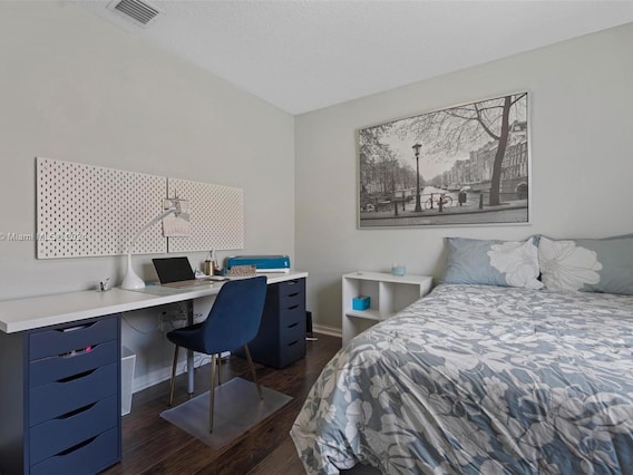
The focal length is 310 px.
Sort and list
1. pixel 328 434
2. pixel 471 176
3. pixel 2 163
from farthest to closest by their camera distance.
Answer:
pixel 471 176 → pixel 2 163 → pixel 328 434

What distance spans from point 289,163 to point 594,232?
9.26 feet

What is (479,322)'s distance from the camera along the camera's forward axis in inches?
55.5

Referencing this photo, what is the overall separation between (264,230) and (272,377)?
151 cm

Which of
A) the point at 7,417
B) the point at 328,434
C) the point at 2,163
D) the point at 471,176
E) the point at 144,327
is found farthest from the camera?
the point at 471,176

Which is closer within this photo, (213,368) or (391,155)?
(213,368)

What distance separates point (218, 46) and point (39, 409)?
8.06ft

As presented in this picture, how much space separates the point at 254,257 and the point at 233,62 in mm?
1668

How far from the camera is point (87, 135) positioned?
73.8 inches

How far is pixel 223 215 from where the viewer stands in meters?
2.79

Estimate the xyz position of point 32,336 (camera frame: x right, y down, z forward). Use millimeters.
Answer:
(-1117, 388, 1149)

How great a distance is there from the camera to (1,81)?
1.54 metres

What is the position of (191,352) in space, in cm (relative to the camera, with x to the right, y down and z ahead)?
(-85, 78, 203)

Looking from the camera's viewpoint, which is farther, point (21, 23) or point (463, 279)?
point (463, 279)

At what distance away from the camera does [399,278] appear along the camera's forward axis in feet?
9.14

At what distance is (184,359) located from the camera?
2.42 metres

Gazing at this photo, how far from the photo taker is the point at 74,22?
1812 millimetres

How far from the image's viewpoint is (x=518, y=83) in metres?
2.55

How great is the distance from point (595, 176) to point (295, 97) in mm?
2621

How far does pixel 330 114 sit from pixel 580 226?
247cm

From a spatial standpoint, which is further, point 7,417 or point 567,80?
point 567,80

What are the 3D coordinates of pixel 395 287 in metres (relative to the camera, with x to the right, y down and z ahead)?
(0.74, 0.48, 3.00)

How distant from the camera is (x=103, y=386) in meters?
1.37
